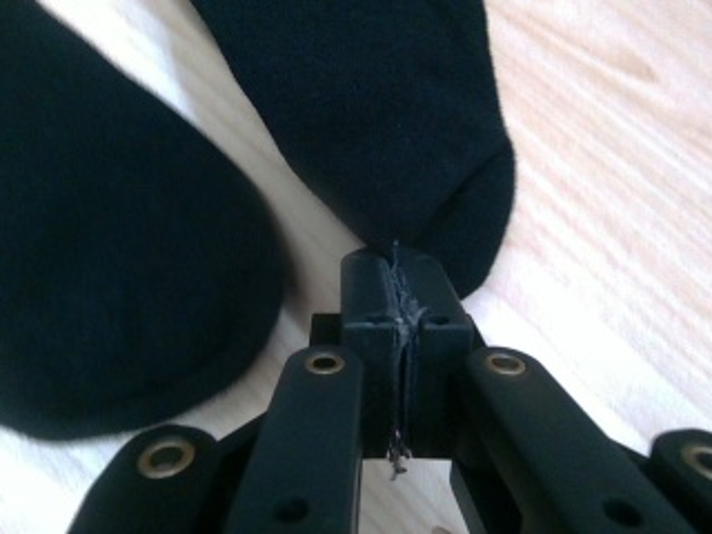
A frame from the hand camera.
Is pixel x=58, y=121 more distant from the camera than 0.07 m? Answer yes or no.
Yes.

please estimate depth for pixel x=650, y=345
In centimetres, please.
Around 14.5 cm.

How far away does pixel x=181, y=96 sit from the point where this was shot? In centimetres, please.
Around 14.1 cm.

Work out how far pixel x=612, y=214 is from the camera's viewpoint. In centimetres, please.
Around 15.8 cm.

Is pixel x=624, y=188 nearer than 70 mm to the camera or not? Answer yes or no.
No.

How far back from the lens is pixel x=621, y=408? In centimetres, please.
Around 13.7 cm.

